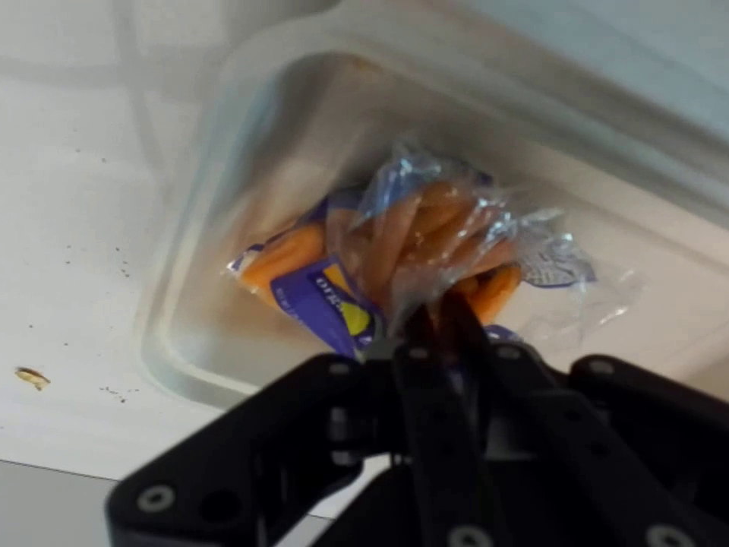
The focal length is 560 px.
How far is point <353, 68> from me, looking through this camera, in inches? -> 6.0
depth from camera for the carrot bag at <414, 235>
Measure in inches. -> 6.3
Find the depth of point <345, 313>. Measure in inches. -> 6.9
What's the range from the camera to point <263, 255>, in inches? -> 7.4
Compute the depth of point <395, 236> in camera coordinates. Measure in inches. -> 6.2
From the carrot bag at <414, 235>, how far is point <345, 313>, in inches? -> 1.4
